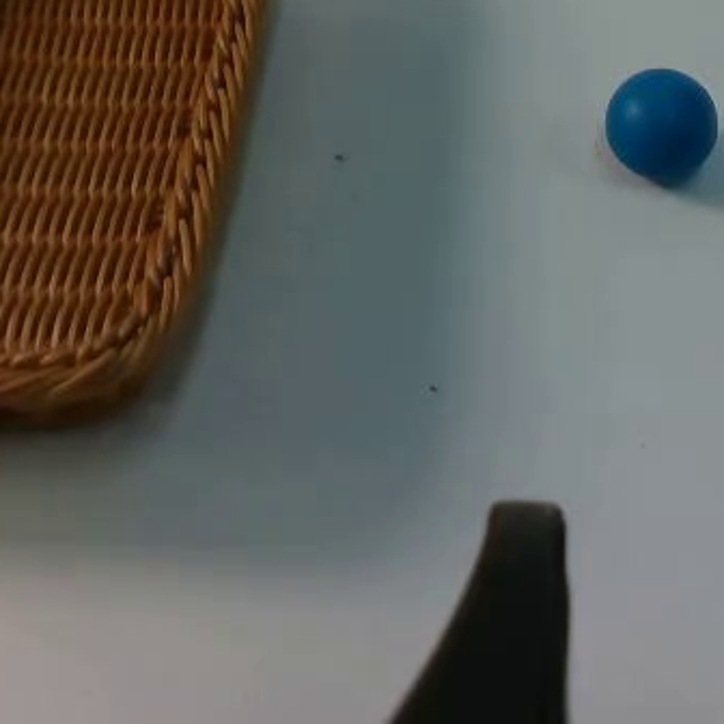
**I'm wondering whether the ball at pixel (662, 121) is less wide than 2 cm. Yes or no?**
no

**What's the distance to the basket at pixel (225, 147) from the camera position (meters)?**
Roughly 0.484 m from the viewpoint.

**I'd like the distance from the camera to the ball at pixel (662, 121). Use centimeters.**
Looks like 50.0 cm.

